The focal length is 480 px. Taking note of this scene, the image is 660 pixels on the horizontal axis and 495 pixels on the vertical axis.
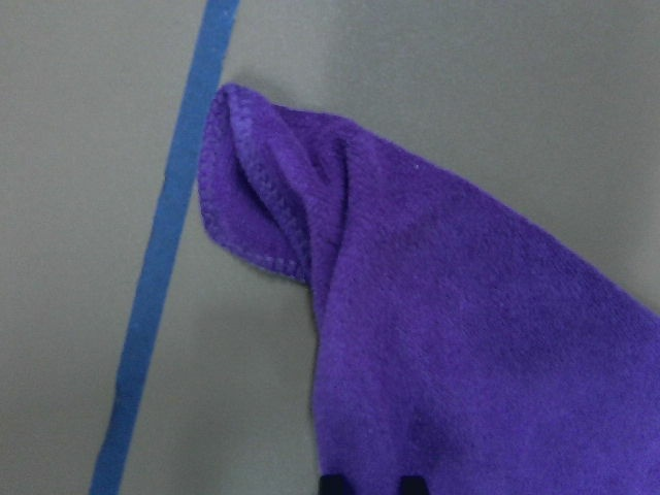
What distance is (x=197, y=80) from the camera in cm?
15.2

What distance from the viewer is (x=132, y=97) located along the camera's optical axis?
0.153 meters

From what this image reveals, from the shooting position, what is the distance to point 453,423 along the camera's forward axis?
160mm

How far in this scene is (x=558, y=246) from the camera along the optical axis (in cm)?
15.2

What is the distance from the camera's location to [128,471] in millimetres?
166

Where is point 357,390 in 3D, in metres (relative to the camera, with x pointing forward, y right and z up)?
(0.149, 0.008, -0.045)

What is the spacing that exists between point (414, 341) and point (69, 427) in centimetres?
12.2

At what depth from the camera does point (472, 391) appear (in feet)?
0.528

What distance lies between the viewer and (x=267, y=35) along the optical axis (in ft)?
0.497

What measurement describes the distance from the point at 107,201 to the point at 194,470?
0.097 m

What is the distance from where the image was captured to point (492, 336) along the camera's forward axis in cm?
15.9

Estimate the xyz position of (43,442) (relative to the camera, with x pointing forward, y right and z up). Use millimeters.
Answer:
(164, -100, -68)

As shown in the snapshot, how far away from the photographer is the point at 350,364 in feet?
0.485

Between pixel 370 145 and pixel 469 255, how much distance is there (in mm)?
48

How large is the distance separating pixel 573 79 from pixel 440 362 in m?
0.103

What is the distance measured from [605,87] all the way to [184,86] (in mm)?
137

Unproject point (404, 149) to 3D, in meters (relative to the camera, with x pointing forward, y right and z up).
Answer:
(0.147, 0.023, 0.030)

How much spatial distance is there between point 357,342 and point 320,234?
0.036 meters
